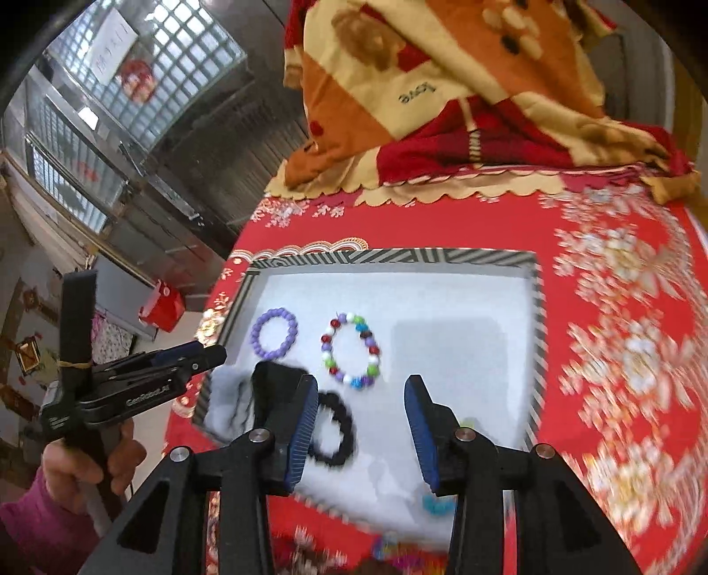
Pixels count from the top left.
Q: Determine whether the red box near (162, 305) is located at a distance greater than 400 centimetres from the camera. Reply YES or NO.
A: NO
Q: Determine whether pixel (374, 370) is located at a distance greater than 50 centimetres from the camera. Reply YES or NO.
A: NO
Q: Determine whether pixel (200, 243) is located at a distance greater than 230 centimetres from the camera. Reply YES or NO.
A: NO
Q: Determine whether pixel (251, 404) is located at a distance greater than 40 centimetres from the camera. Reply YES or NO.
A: NO
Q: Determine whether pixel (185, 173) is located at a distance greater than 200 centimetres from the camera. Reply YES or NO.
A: NO
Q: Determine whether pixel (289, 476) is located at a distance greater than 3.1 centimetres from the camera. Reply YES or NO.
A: YES
